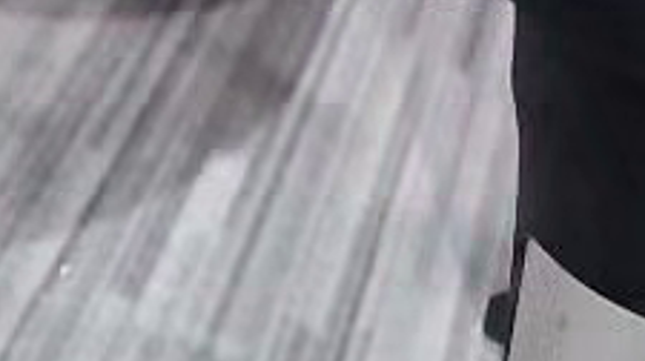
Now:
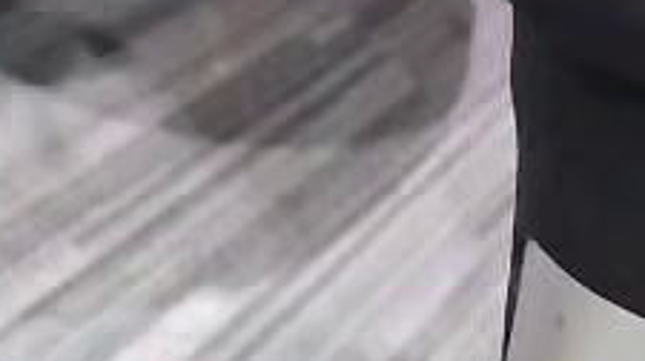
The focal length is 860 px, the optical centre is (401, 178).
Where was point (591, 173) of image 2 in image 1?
on the gripper
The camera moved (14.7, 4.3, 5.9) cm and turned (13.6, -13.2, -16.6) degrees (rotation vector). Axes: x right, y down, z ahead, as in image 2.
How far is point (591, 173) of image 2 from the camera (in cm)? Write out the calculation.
Match in image 1: it moves with the camera, so can't triangulate
Depth ≈ 8.1 cm
